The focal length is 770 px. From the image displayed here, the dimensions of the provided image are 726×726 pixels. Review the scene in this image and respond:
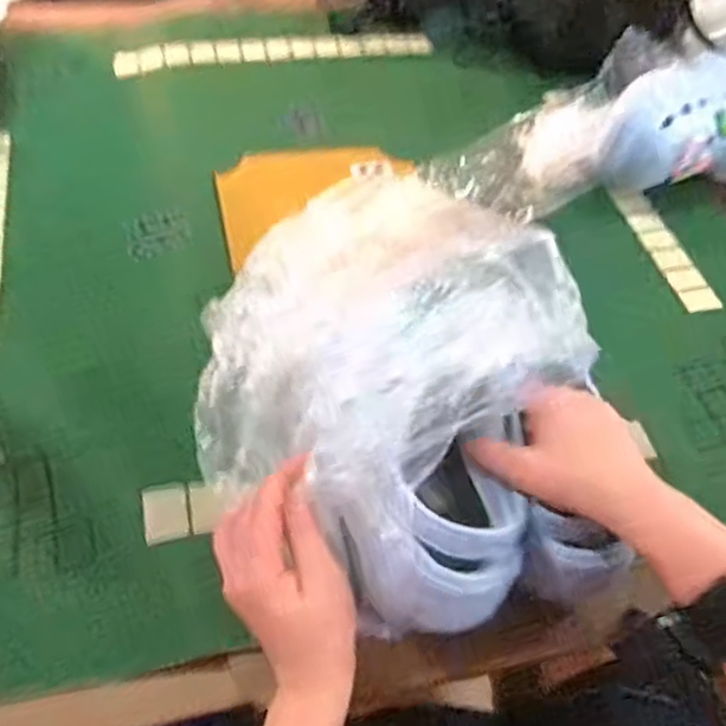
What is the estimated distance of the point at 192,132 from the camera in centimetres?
91.2

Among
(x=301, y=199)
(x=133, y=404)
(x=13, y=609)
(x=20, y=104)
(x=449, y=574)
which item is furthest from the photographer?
(x=20, y=104)

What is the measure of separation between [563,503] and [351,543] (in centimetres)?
13.4

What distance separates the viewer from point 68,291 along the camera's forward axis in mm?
725

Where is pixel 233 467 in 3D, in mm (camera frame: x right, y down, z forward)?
(-89, 73, 545)

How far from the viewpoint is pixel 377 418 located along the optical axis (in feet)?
1.551

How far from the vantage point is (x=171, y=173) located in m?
0.864

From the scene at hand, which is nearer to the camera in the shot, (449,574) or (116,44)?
(449,574)

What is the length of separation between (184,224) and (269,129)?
189 mm

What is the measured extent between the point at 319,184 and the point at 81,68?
1.226 ft

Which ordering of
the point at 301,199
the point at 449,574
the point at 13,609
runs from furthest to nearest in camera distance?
the point at 301,199, the point at 13,609, the point at 449,574

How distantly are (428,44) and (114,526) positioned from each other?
0.799m

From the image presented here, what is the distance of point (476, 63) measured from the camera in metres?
1.047

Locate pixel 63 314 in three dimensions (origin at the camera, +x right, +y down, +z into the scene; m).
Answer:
(-0.259, -0.041, 0.702)

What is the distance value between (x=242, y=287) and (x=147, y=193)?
12.35 inches

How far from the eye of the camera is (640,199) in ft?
2.856

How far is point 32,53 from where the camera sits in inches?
39.97

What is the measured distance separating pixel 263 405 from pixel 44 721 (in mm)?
247

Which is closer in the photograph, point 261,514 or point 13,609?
point 261,514

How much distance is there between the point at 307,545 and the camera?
460 mm

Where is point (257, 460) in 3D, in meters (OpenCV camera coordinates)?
(-0.072, 0.068, 0.540)

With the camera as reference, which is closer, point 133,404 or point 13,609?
point 13,609

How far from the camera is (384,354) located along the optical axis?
497 mm
